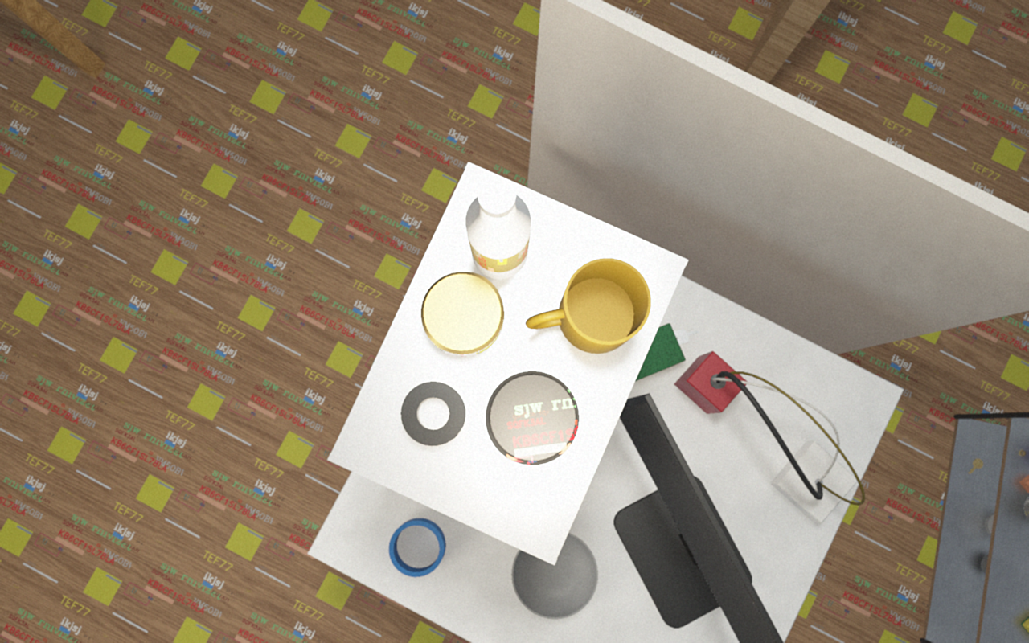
Input: Where along the depth axis is the bowl at <557, 581>, counting from the camera?
Output: roughly 1.55 metres
Input: hey which is further back, pixel <135, 262> or the bottle at <498, 229>
Output: pixel <135, 262>
Input: Depth to the jar at <532, 418>, please.
Output: roughly 0.83 metres
Input: Compare the depth of pixel <682, 610> and pixel <895, 538>; which is closer to the camera?
Output: pixel <682, 610>
Input: What is the distance between the camera and pixel <694, 581>?
Output: roughly 1.54 metres
Input: How much distance lies between the bowl at <557, 581> and pixel <682, 610>, point to point?
Output: roughly 0.22 metres
Input: Depth estimate for pixel <484, 437>, please.
Output: roughly 0.94 metres
